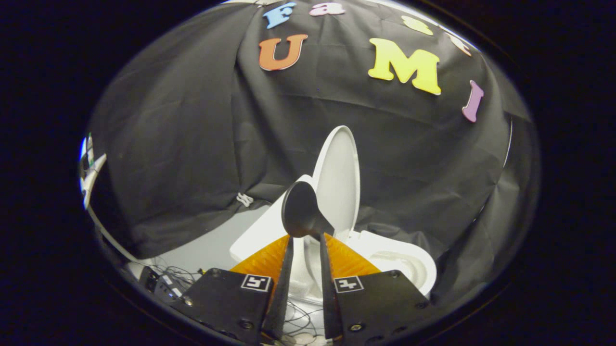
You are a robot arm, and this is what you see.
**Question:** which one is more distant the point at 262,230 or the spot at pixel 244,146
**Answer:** The spot at pixel 244,146.

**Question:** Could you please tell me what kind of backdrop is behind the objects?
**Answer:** A dark, wrinkled cloth hangs behind the objects.

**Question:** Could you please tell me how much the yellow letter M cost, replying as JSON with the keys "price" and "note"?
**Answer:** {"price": null, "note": "The price of the yellow letter M cannot be told from the photo."}

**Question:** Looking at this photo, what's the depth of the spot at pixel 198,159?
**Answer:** 83 centimeters.

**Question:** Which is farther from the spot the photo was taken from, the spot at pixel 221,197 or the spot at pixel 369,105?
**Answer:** The spot at pixel 221,197.

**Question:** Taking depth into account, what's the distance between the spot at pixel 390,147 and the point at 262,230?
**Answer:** 79 centimeters.

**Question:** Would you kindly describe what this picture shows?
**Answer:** A fisheye view shows a two-fingered gripper with orange parts at a dark, rounded object in front of a white item with a raised oval lid, with colourful letters on black fabric behind.

